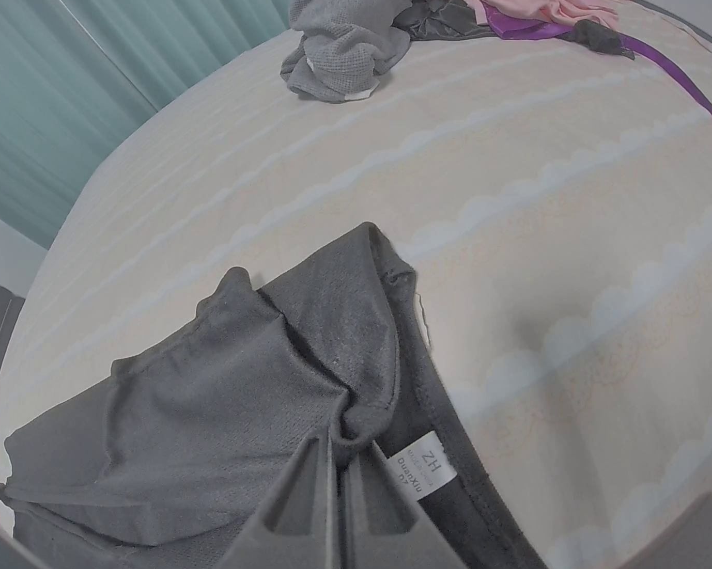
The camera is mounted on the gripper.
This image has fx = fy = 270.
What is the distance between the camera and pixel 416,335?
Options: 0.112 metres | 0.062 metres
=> 0.112 metres
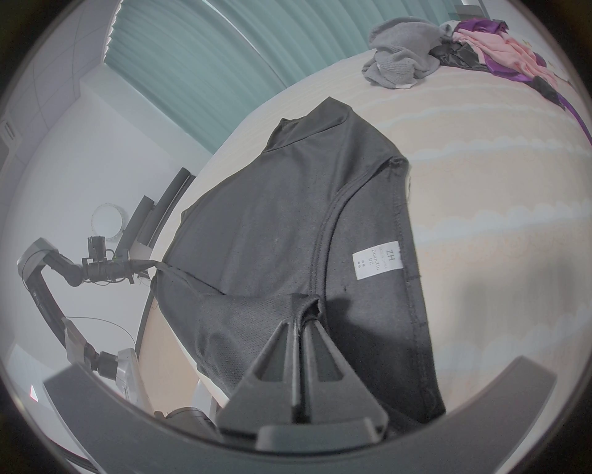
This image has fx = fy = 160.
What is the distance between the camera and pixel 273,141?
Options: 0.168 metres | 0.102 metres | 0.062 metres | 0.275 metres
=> 0.275 metres
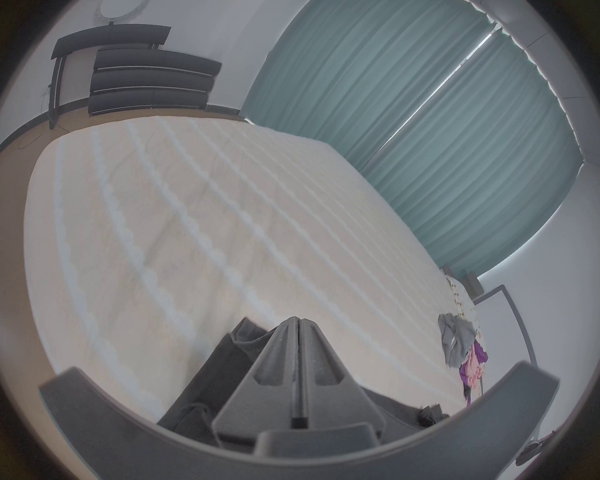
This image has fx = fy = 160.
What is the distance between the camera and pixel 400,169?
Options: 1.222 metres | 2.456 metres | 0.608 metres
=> 1.222 metres
